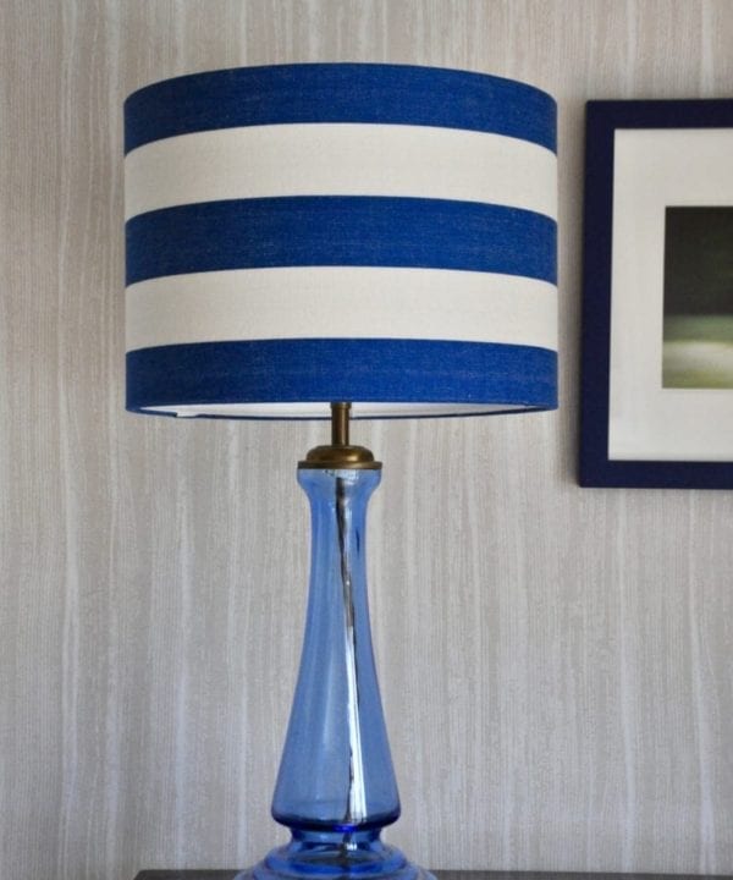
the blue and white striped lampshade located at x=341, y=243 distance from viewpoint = 1.43 meters.
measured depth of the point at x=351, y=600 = 1.60 meters.
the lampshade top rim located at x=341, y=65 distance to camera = 1.44 meters.
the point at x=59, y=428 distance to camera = 1.95 meters.
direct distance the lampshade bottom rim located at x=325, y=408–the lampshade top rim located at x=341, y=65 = 0.44 meters.
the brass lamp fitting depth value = 1.61 meters.
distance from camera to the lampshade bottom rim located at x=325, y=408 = 1.80 meters.
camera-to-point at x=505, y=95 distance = 1.48 meters.
